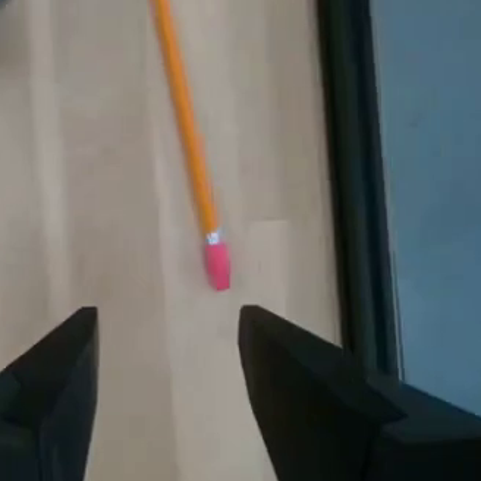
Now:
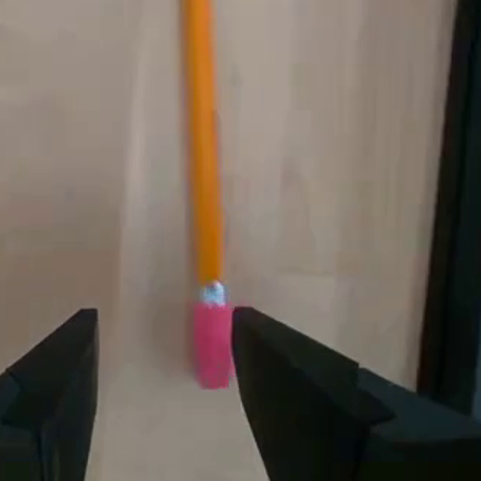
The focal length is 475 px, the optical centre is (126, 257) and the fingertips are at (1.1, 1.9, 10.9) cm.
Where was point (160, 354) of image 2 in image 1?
[188, 275]
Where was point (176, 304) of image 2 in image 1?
[194, 246]
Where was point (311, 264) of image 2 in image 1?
[265, 214]
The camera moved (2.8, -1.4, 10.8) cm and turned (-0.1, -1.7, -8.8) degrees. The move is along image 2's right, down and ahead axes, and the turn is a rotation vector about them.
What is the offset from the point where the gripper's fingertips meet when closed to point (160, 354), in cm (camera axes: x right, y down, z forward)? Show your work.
Same point in image 1: (188, 275)
Lens distortion: small
With the camera's turn undone = (188, 275) rotated by (0.1, 1.7, 8.8) degrees = (199, 285)
Disparity in y = 285 - 354 = -69 px
Pixels from centre = 285 - 257 = 28 px
Depth = (focal length * move down - pixels from centre * move ahead) / disparity = (475 * (-1.4) - 28 * 10.8) / (-69) = (-665 - 302.4) / (-69) = -967.4 / (-69) = 14.0 cm
Right of the camera = (x - centre x) * depth / focal length = (160 - 126) * 14.0 / 475 = 1.0 cm
Down from the camera = (y - centre y) * depth / focal length = (354 - 257) * 14.0 / 475 = 2.9 cm
Offset = (right, down, depth) - fingertips = (1.0, 2.9, 14.0) - (1.1, 1.9, 10.9) = (-0.1, 1.0, 3.1) cm
Between the fingers? no
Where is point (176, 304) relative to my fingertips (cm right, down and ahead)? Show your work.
Same point in image 1: (194, 246)
Lens distortion: small
With the camera's turn undone = (194, 246) rotated by (0.1, 1.7, 8.8) degrees = (209, 257)
Disparity in y = 257 - 304 = -47 px
Pixels from centre = 257 - 257 = 0 px
Depth = (focal length * move down - pixels from centre * move ahead) / disparity = (475 * (-1.4) - 0 * 10.8) / (-47) = (-665 - 0) / (-47) = -665 / (-47) = 14.1 cm
Right of the camera = (x - centre x) * depth / focal length = (176 - 126) * 14.1 / 475 = 1.5 cm
Down from the camera = (y - centre y) * depth / focal length = (304 - 257) * 14.1 / 475 = 1.4 cm
Offset = (right, down, depth) - fingertips = (1.5, 1.4, 14.1) - (1.1, 1.9, 10.9) = (0.4, -0.5, 3.2) cm
Between the fingers? no
